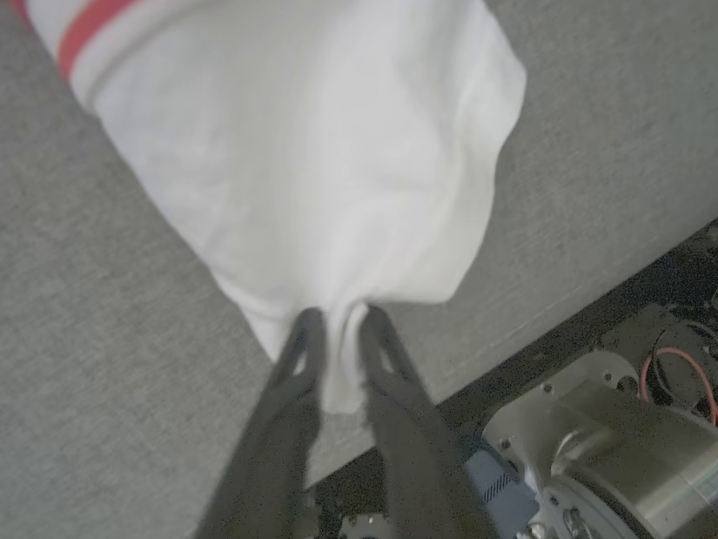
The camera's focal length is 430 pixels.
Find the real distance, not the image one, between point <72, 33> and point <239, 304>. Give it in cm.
6.7 cm
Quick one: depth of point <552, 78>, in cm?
13.1 cm
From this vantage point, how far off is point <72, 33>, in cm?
8.2 cm
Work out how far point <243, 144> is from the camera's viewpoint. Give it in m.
0.096 m
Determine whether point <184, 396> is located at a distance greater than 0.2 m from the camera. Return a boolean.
false
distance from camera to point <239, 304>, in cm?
10.6 cm
